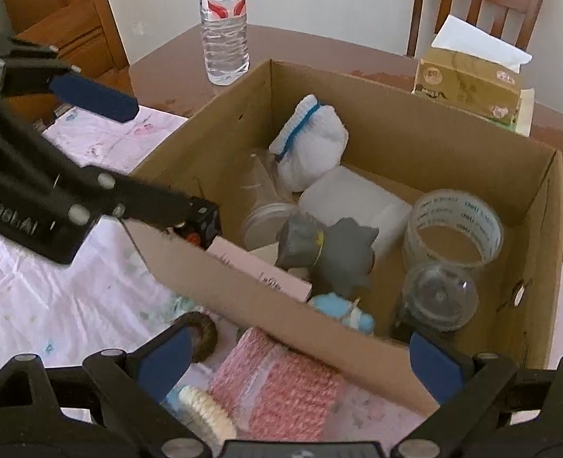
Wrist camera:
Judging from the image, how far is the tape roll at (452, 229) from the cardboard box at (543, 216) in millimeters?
around 99 mm
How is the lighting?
The scene is evenly lit with soft light, and the objects are easy to see.
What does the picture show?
Dark gripper parts frame an open cardboard box of assorted items on a table, with a few more objects in front and a bottle and a smaller box behind.
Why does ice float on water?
Ice floats because it is less dense than liquid water.
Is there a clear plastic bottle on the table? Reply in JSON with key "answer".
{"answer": "yes"}
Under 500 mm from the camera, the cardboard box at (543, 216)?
yes
